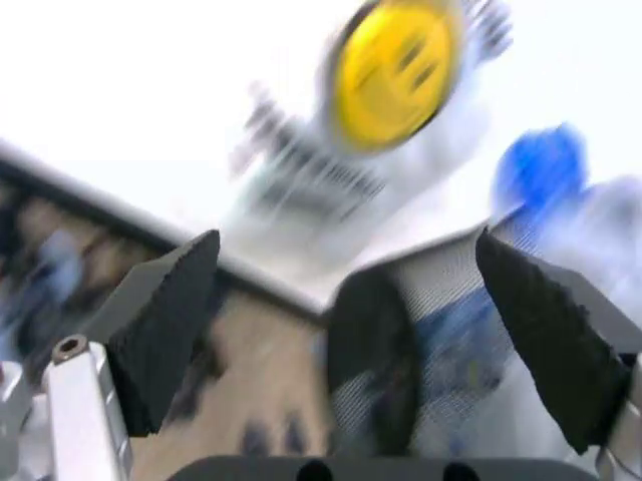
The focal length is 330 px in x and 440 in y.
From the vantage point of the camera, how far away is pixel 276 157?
260 millimetres

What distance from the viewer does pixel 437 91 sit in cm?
30.7

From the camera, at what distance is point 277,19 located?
8.64 inches

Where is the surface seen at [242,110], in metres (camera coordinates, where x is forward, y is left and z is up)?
(0.242, 0.059, 0.077)

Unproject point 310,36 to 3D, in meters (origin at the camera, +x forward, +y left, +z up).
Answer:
(0.218, 0.007, 0.107)

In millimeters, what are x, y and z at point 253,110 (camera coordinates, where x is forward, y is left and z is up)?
(241, 50, 76)

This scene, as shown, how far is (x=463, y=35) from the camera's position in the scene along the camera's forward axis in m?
0.272

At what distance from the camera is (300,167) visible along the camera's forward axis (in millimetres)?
278

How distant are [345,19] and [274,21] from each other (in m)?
0.049

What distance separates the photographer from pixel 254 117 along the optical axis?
0.796 feet

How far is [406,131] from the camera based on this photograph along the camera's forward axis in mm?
334

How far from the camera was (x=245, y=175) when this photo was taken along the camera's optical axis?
0.851 feet

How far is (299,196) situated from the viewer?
305 mm
